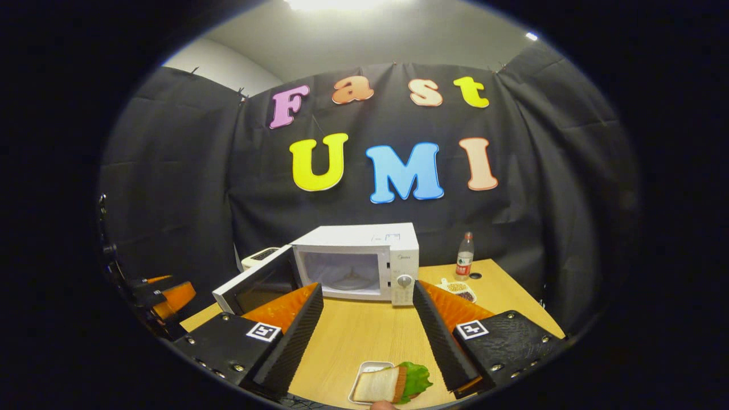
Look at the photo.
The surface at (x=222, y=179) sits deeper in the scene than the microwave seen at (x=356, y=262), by 31cm.
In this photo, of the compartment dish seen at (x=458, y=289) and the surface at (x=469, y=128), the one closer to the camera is the compartment dish seen at (x=458, y=289).
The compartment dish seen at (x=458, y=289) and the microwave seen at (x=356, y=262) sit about 38cm from each other.
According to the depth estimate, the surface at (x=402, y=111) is 79cm from the camera.
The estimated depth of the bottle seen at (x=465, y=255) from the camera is 59cm.
